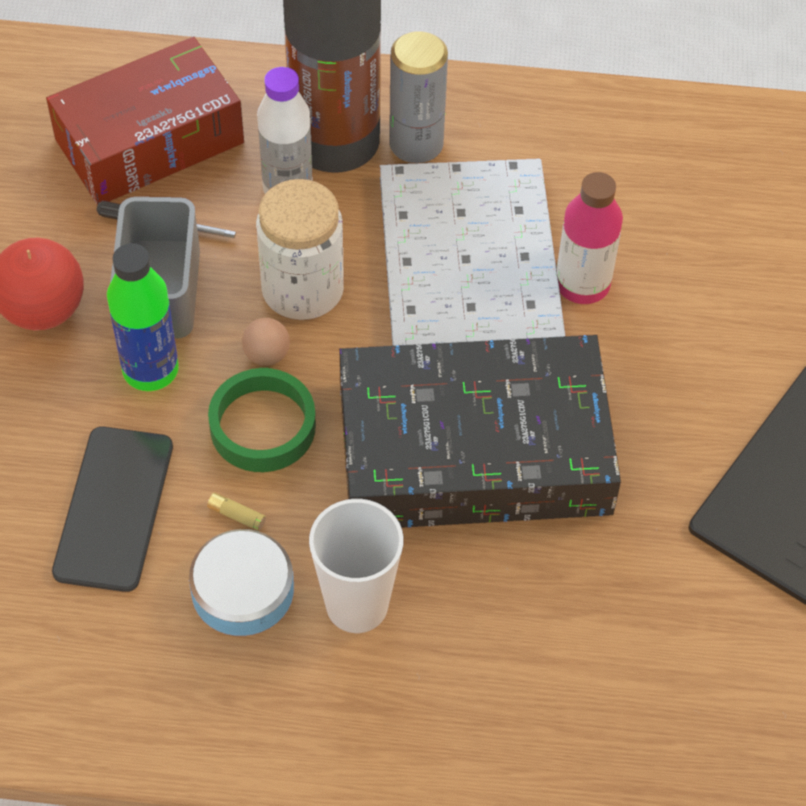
The can near (417,97) is how far from the camera?
Options: 0.4 m | 3.7 m | 0.8 m | 1.7 m

1.7 m

Tell me how far it is between the surface at (562,657) and the box near (479,430).
Options: 0.1 m | 0.8 m | 0.2 m | 0.4 m

0.2 m

At what distance from the camera does the box near (479,430) appear?
Options: 0.8 m | 1.6 m

1.6 m

Can you tell how far the bottle near (284,130) is from the camera?
Options: 3.2 m | 1.7 m | 6.0 m

1.7 m

Calculate the distance from the surface at (724,306) to the bottle near (284,130).
Options: 0.2 m | 0.4 m

0.4 m

Estimate the distance between the camera and the surface at (471,417).
Options: 1.0 m | 1.6 m | 0.7 m | 0.4 m

1.6 m

